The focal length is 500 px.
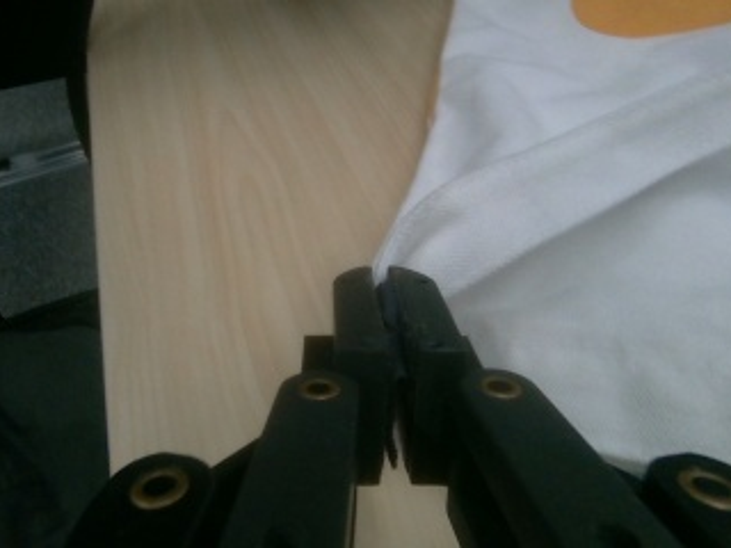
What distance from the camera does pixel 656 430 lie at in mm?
141

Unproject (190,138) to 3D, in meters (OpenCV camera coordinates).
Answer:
(-0.080, -0.062, 0.221)

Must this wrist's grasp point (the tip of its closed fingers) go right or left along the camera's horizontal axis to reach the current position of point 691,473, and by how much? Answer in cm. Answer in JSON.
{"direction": "right", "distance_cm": 3.7}

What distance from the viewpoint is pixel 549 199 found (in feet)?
0.565

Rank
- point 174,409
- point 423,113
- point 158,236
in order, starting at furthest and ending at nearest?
point 423,113 > point 158,236 > point 174,409

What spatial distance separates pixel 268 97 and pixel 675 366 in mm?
200

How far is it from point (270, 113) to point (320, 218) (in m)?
0.072

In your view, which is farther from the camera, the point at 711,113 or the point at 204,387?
the point at 711,113

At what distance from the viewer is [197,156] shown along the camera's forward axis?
214 mm

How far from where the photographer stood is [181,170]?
20.9 cm

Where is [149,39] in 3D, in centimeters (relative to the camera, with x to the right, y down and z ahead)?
(-12.1, -13.1, 26.8)

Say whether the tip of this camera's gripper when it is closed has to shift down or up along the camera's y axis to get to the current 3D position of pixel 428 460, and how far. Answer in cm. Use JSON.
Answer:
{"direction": "down", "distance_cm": 2.3}

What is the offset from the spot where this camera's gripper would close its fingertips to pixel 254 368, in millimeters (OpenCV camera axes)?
(-37, 24, 44)

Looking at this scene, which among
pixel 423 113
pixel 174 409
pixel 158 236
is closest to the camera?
pixel 174 409

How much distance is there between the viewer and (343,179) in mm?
208

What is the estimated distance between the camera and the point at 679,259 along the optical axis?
18.4 cm

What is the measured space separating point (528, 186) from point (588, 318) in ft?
0.160

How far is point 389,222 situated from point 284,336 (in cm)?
6.2

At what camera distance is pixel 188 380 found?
0.154 m

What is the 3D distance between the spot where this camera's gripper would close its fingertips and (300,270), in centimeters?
7.2

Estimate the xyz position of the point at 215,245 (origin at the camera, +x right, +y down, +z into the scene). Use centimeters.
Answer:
(-5.7, -1.1, 18.6)

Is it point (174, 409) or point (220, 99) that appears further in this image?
point (220, 99)

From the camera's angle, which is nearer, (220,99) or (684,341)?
(684,341)

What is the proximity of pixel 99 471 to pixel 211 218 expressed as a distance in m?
0.135

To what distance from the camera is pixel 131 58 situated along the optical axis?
257mm

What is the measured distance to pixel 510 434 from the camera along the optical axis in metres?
0.062

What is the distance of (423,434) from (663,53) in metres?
0.258
